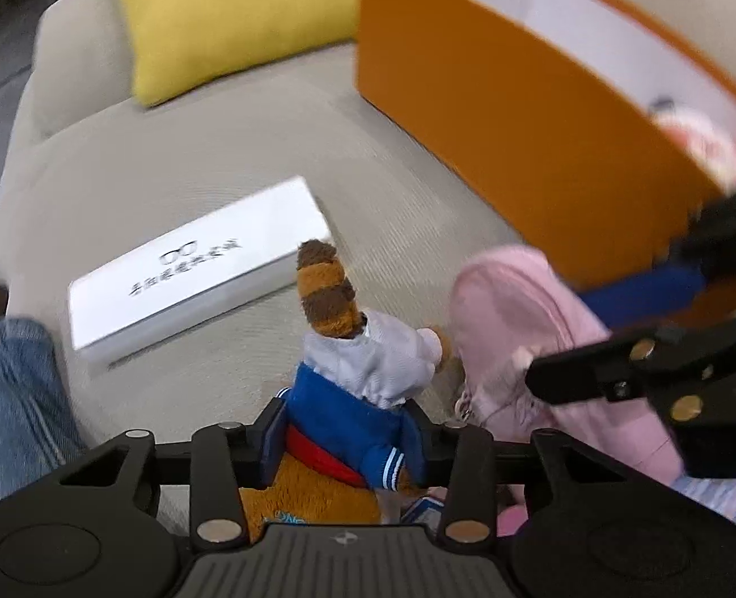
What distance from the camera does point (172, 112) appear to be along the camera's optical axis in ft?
1.01

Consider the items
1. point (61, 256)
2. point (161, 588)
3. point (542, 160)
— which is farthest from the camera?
point (61, 256)

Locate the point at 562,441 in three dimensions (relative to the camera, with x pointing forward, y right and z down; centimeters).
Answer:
(8.6, 4.5, 3.2)

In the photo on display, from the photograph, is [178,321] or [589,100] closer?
[589,100]

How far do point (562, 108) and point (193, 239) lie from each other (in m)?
0.18

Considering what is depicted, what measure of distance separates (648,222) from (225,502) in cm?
18.3

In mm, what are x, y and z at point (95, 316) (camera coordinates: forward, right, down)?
(174, -131, 8)

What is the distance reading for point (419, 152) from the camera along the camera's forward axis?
10.93 inches

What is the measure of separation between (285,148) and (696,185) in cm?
25.2

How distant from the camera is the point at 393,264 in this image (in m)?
0.23

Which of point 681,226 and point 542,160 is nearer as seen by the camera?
point 681,226

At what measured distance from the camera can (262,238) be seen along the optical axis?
0.20 metres

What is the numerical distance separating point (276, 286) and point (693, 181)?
0.656ft

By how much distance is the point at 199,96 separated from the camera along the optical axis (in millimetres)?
318

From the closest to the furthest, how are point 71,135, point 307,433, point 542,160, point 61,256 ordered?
point 307,433 → point 542,160 → point 61,256 → point 71,135

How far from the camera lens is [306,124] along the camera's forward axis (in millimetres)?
295

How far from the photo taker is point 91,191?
0.27 metres

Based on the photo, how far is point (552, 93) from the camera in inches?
6.23

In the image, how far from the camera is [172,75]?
11.85 inches

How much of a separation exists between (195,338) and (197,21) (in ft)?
0.89

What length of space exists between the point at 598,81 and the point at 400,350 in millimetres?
134

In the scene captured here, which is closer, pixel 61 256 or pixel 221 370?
pixel 221 370

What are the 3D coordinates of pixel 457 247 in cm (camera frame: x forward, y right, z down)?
(24.2, 5.2, -3.0)
